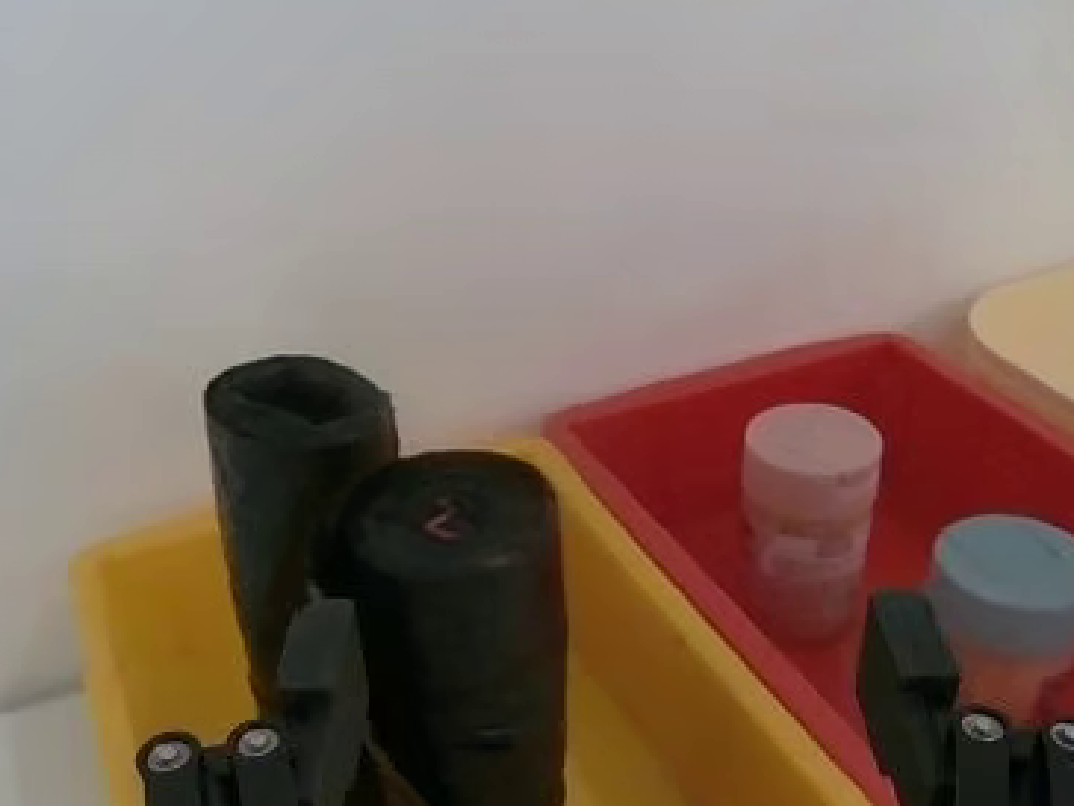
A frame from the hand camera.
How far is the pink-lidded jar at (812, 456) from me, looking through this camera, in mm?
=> 440
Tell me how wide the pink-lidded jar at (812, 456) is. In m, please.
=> 0.047
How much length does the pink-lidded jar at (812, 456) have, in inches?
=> 3.7
